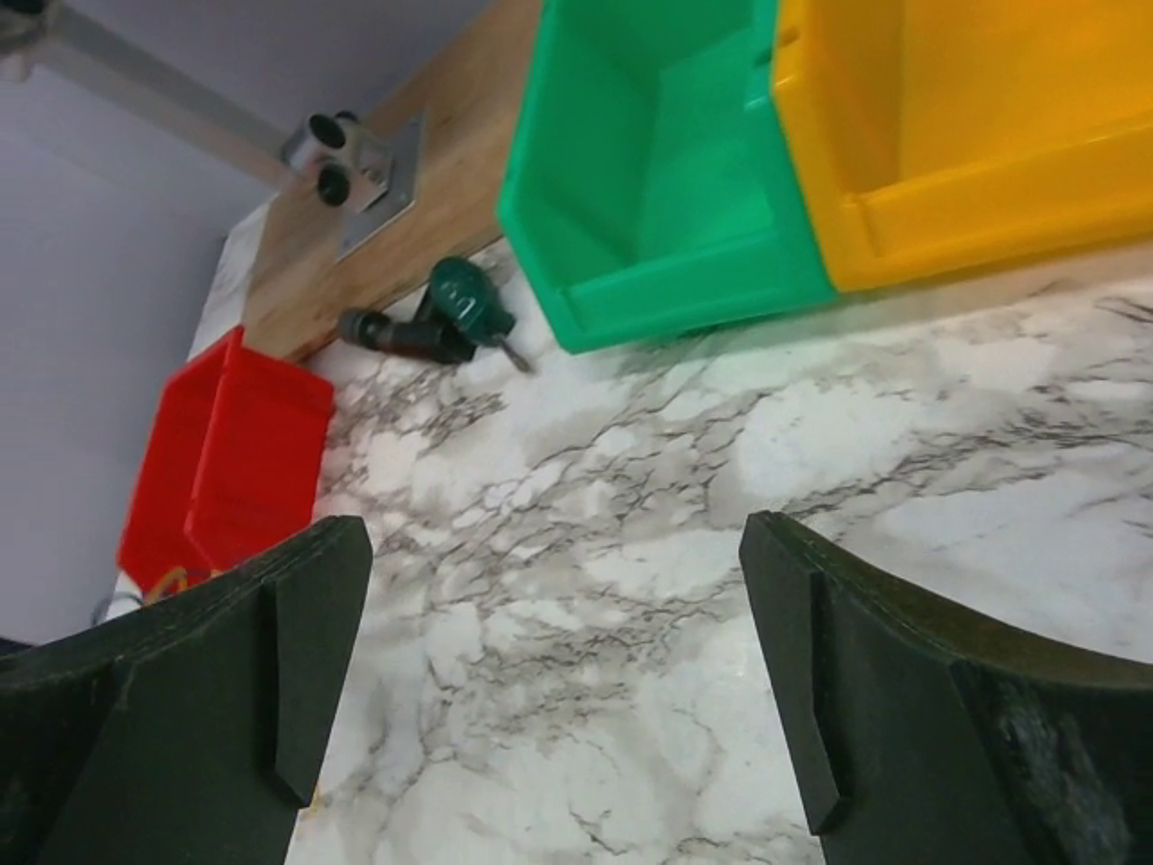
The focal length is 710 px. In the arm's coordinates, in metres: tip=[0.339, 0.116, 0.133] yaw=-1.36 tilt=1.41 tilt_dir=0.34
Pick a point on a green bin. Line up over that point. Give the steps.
Green bin: at (654, 220)
Going straight down, the gripper lands at: (806, 627)
Gap right in the picture: about -0.035 m
Gap up in the picture: about 0.193 m
Picture right, in the arm's axes = (cos(yaw), sin(yaw)) = (cos(-1.36), sin(-1.36)) = (0.209, -0.978)
Picture up, in the arm's axes = (-sin(yaw), cos(yaw)) = (0.978, 0.209)
Move = gap right * picture right + gap up * picture up = -0.035 * (0.209, -0.978) + 0.193 * (0.978, 0.209) = (0.181, 0.075) m
Goal = tip + move = (0.339, 0.116) + (0.181, 0.075) = (0.520, 0.191) m
Distance to move = sqrt(0.181^2 + 0.075^2) = 0.196 m
Lined up to begin with (within 0.02 m)? 0.196 >= 0.02, so no
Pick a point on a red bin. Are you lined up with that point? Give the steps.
Red bin: at (226, 485)
Going straight down, the gripper lands at: (806, 627)
Gap right in the picture: about -0.328 m
Gap up in the picture: about 0.129 m
Picture right, in the arm's axes = (cos(yaw), sin(yaw)) = (cos(-1.36), sin(-1.36)) = (0.209, -0.978)
Picture up, in the arm's axes = (-sin(yaw), cos(yaw)) = (0.978, 0.209)
Move = gap right * picture right + gap up * picture up = -0.328 * (0.209, -0.978) + 0.129 * (0.978, 0.209) = (0.058, 0.348) m
Goal = tip + move = (0.339, 0.116) + (0.058, 0.348) = (0.397, 0.464) m
Distance to move = sqrt(0.058^2 + 0.348^2) = 0.353 m
Lined up (within 0.02 m)? 0.353 >= 0.02, so no
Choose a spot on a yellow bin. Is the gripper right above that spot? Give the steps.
Yellow bin: at (966, 134)
Going straight down, the gripper lands at: (806, 627)
Gap right in the picture: about 0.091 m
Gap up in the picture: about 0.150 m
Picture right, in the arm's axes = (cos(yaw), sin(yaw)) = (cos(-1.36), sin(-1.36)) = (0.209, -0.978)
Picture up, in the arm's axes = (-sin(yaw), cos(yaw)) = (0.978, 0.209)
Move = gap right * picture right + gap up * picture up = 0.091 * (0.209, -0.978) + 0.150 * (0.978, 0.209) = (0.166, -0.058) m
Goal = tip + move = (0.339, 0.116) + (0.166, -0.058) = (0.505, 0.058) m
Distance to move = sqrt(0.166^2 + (-0.058)^2) = 0.176 m
Lined up (within 0.02 m)? 0.176 >= 0.02, so no
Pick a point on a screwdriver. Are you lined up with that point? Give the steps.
Screwdriver: at (462, 289)
Going straight down, the gripper lands at: (806, 627)
Gap right in the picture: about -0.147 m
Gap up in the picture: about 0.199 m
Picture right, in the arm's axes = (cos(yaw), sin(yaw)) = (cos(-1.36), sin(-1.36)) = (0.209, -0.978)
Picture up, in the arm's axes = (-sin(yaw), cos(yaw)) = (0.978, 0.209)
Move = gap right * picture right + gap up * picture up = -0.147 * (0.209, -0.978) + 0.199 * (0.978, 0.209) = (0.164, 0.185) m
Goal = tip + move = (0.339, 0.116) + (0.164, 0.185) = (0.503, 0.301) m
Distance to move = sqrt(0.164^2 + 0.185^2) = 0.247 m
Lined up (within 0.02 m)? 0.247 >= 0.02, so no
